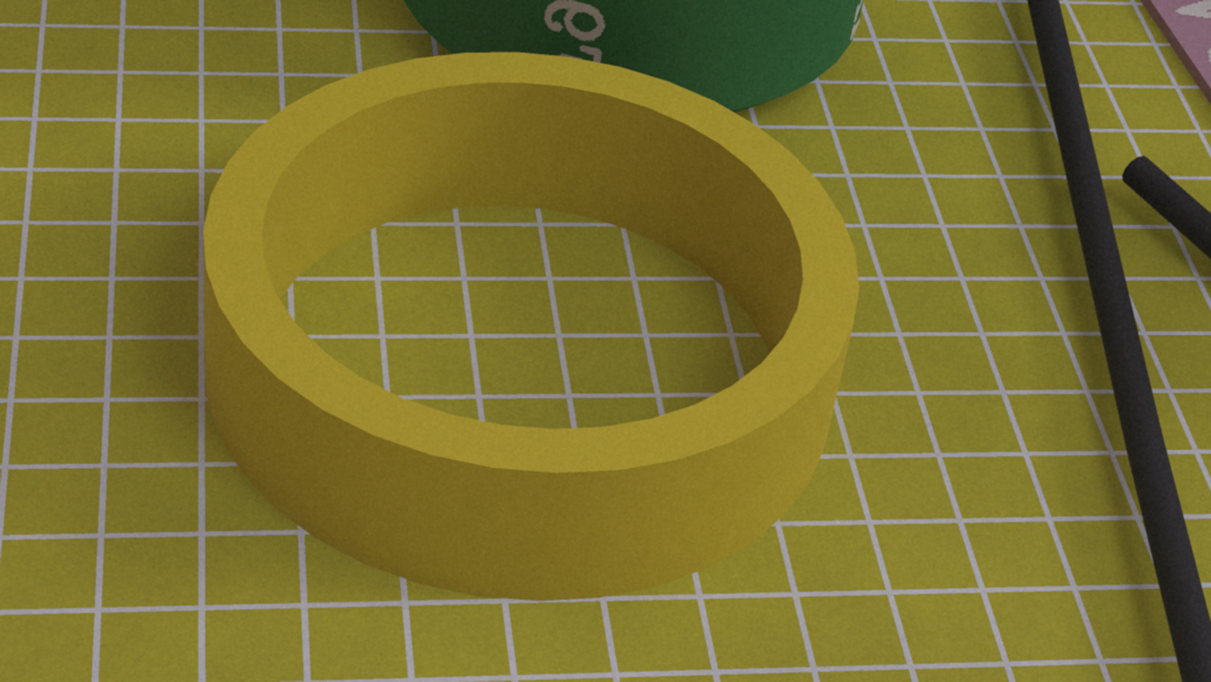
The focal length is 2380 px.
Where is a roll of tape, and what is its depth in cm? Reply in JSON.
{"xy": [507, 479], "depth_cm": 30.1}
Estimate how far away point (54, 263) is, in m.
0.356
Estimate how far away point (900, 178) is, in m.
0.394
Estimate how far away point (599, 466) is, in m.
0.301
